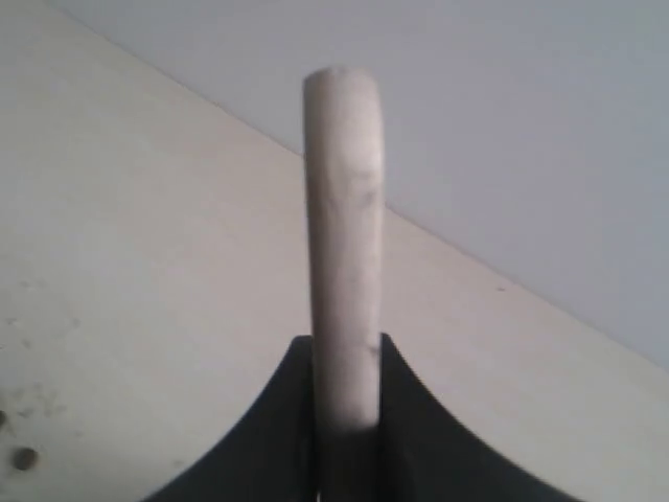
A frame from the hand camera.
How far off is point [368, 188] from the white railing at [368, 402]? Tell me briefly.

I'd need a view that shows the white railing, and this one doesn't.

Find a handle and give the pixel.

[343, 208]

